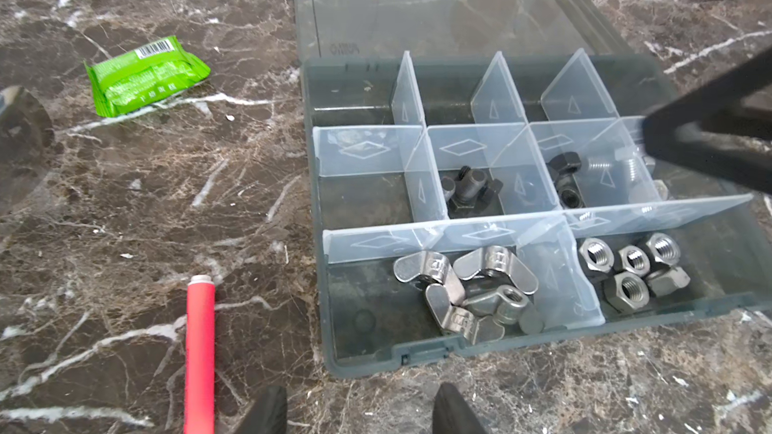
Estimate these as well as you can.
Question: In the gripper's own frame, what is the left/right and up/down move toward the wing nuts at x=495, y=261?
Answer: Right by 95 mm, then down by 46 mm

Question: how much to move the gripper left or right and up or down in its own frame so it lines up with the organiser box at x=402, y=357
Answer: Right by 24 mm, then down by 59 mm

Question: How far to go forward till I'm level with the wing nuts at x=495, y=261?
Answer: Roughly 131 mm

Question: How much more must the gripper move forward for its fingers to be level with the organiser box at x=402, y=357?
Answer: Roughly 67 mm

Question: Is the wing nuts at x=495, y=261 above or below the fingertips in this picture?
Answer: Above

